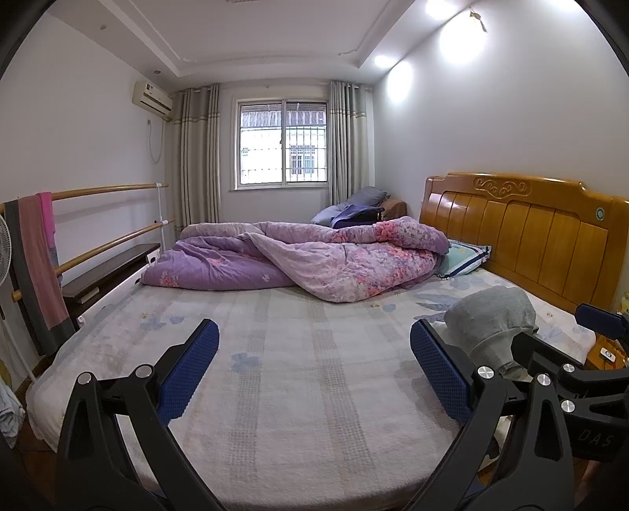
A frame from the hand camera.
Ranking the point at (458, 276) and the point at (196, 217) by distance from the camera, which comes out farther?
point at (196, 217)
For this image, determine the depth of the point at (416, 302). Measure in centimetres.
99.1
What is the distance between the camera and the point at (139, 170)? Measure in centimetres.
254.8
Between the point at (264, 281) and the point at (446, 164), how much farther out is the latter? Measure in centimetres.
78.8
